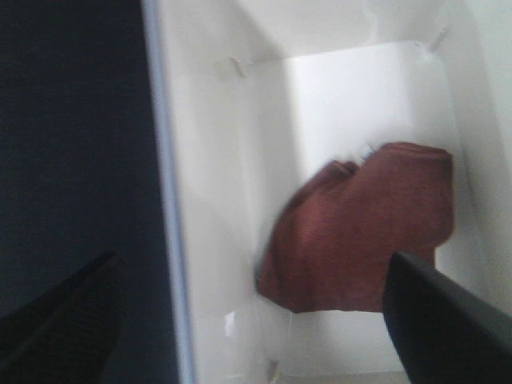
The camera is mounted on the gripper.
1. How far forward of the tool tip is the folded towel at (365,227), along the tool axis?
About 0.234 m
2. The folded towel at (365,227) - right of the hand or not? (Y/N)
Y
